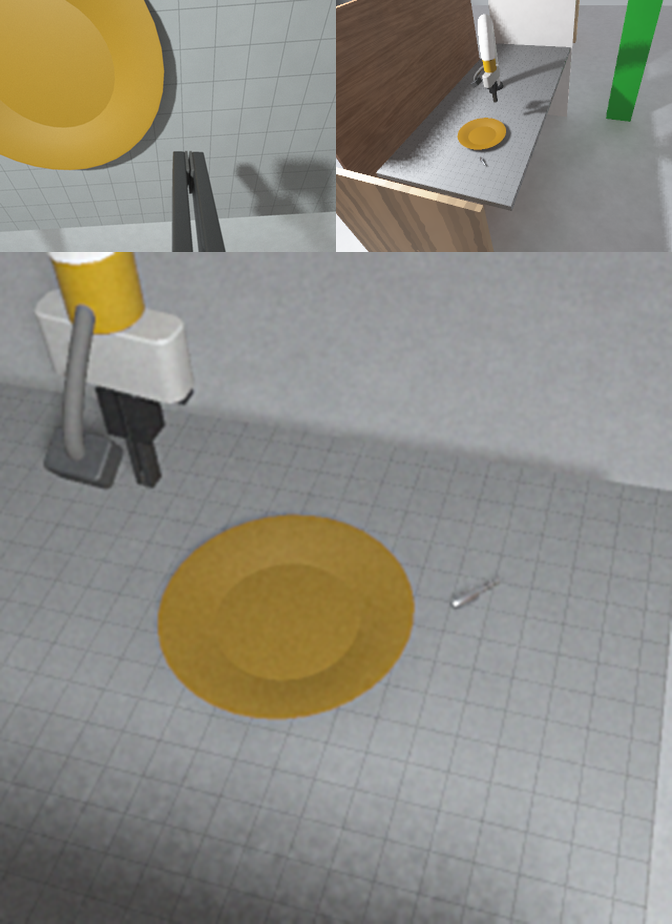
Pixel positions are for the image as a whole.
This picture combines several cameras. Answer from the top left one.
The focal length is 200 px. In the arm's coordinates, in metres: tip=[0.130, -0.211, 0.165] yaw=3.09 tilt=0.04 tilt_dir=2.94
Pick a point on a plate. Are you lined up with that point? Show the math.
Plate: pixel (76, 80)
Where the gripper would land: (175, 91)
Gap right in the picture ≈ -0.100 m
Gap up in the picture ≈ 0.012 m
Picture right, in the arm's axes = (cos(yaw), sin(yaw)) = (cos(3.09), sin(3.09)) = (-0.999, 0.052)
Picture up, in the arm's axes = (-sin(yaw), cos(yaw)) = (-0.052, -0.999)
Move = gap right * picture right + gap up * picture up = -0.100 * (-0.999, 0.052) + 0.012 * (-0.052, -0.999) = (0.099, -0.017) m
New position = tip + move = (0.130, -0.211) + (0.099, -0.017) = (0.229, -0.228) m
Length of the move = sqrt(0.099^2 + (-0.017)^2) = 0.100 m
Lined up (within 0.02 m)? 0.100 >= 0.02, so no
